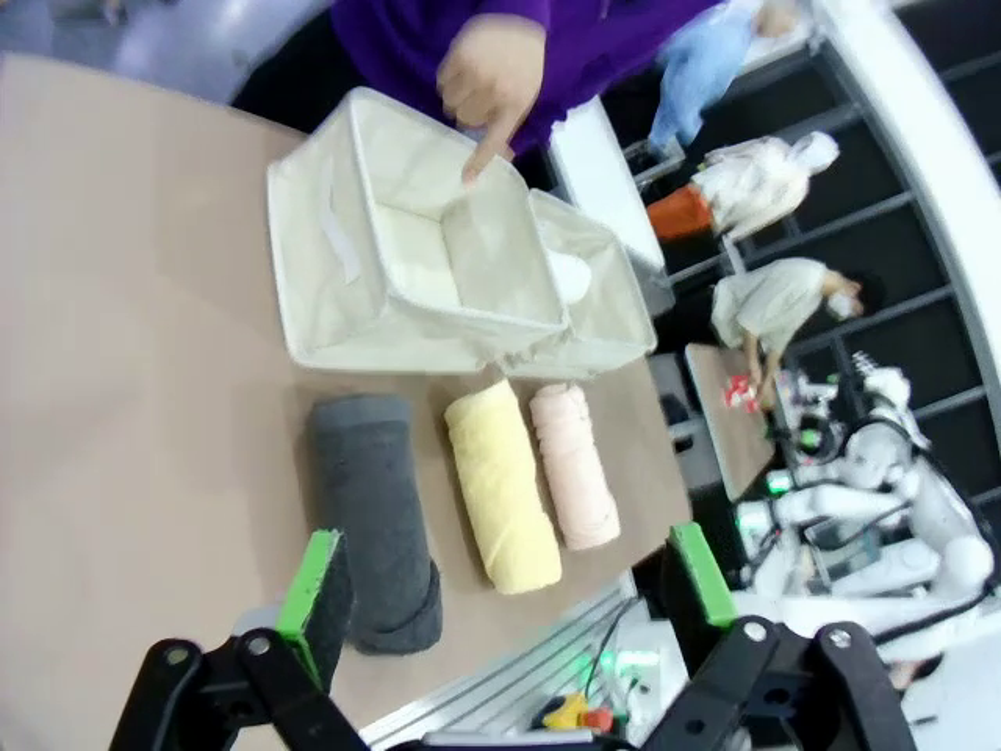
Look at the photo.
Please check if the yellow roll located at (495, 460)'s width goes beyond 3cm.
Yes.
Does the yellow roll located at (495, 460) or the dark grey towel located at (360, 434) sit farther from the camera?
Farther: the yellow roll
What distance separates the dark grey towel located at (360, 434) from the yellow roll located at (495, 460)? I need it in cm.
Approximately 18cm.
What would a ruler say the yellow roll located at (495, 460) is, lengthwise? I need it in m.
I'd guess 0.21m.
